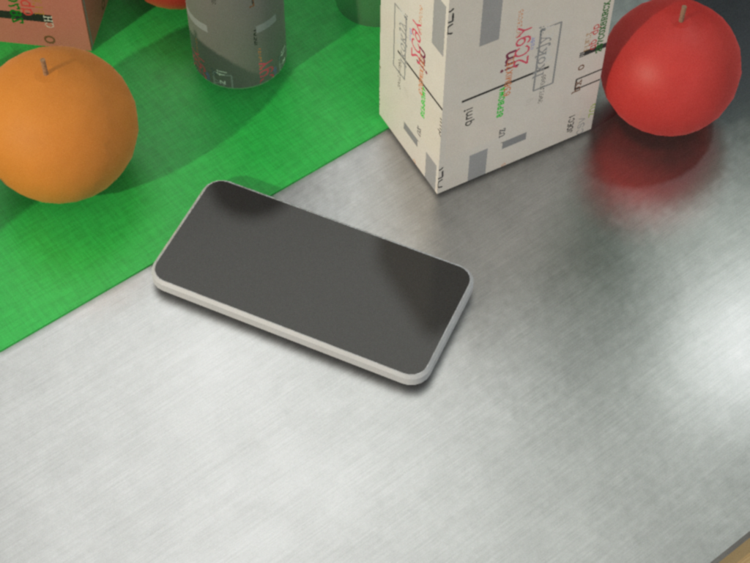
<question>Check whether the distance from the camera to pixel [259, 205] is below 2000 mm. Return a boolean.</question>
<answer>True</answer>
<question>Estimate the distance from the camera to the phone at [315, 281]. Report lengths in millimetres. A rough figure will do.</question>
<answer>774</answer>
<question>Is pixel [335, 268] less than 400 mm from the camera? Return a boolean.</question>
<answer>False</answer>
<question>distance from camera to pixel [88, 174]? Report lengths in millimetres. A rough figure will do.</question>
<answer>772</answer>
